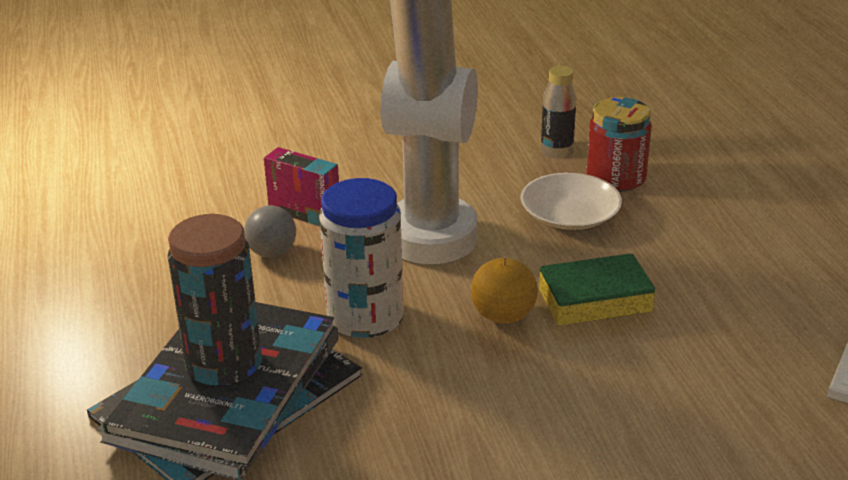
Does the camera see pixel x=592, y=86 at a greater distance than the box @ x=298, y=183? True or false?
true
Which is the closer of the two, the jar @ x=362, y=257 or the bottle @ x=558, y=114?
the jar
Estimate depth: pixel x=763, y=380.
approximately 1.19m
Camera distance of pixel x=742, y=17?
approximately 1.92m
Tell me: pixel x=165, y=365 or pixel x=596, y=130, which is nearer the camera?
pixel x=165, y=365
